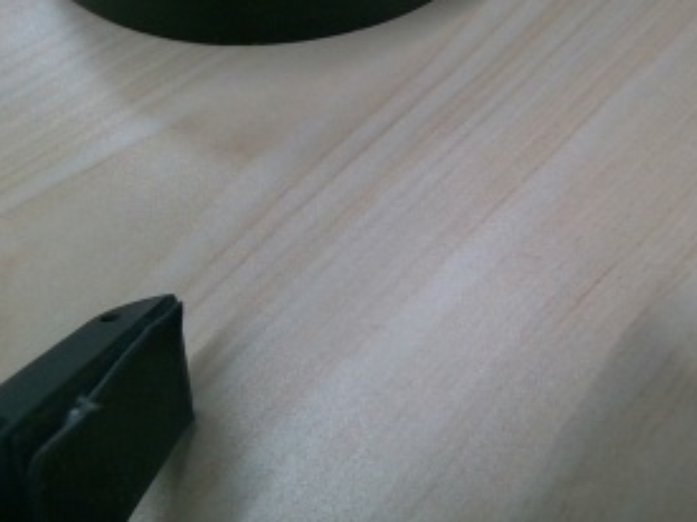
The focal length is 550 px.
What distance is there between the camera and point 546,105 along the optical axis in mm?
159

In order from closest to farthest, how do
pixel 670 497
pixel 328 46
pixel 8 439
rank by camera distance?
1. pixel 8 439
2. pixel 670 497
3. pixel 328 46

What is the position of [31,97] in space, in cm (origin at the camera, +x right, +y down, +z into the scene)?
(-9.8, -5.1, 18.2)

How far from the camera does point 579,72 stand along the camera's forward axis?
0.539 ft

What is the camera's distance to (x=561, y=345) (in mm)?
125

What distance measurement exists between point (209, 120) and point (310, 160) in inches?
1.40

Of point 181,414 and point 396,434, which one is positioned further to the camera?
point 396,434

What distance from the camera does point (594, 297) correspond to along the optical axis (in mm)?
129

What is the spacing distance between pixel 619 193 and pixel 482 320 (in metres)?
0.054

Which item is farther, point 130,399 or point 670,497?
point 670,497

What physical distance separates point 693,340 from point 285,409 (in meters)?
0.096

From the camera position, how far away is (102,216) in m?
0.157

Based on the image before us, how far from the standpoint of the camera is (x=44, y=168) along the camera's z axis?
0.550ft

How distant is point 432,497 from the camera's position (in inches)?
4.43

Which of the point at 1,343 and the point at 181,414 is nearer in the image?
the point at 181,414

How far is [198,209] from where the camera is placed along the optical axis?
0.155m

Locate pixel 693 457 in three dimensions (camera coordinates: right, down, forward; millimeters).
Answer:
(74, 42, 110)

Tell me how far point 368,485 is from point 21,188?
5.04 inches

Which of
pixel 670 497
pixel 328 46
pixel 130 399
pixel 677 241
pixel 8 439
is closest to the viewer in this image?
pixel 8 439

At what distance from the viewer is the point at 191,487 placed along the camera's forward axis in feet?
0.390

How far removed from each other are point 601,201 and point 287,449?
10.1cm

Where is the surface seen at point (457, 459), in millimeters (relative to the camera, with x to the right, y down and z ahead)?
(24, 43, 115)

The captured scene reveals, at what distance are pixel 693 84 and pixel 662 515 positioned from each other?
12.4cm
